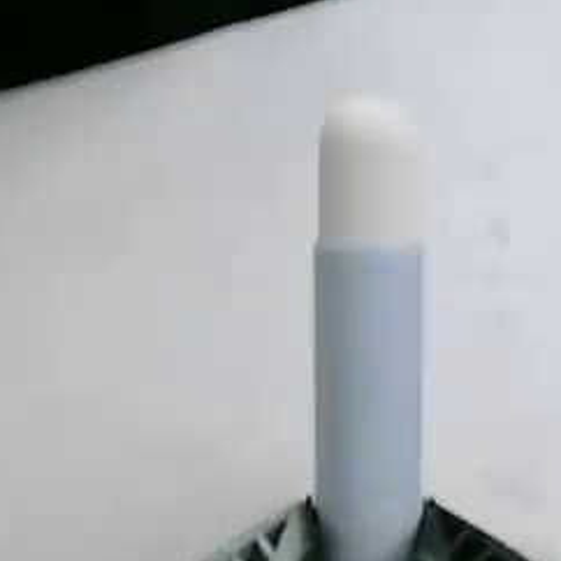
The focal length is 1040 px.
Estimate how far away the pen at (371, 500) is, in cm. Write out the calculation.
Physical span: about 1.4 cm
Endpoints: (314, 500), (423, 500)
Apparent span = 423 - 314 = 109 px
Distance from the camera = focal length * physical span / apparent span = 1040 * 1.4 / 109 = 13.4 cm
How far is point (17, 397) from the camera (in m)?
0.42
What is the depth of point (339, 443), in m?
0.13
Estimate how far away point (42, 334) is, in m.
0.43
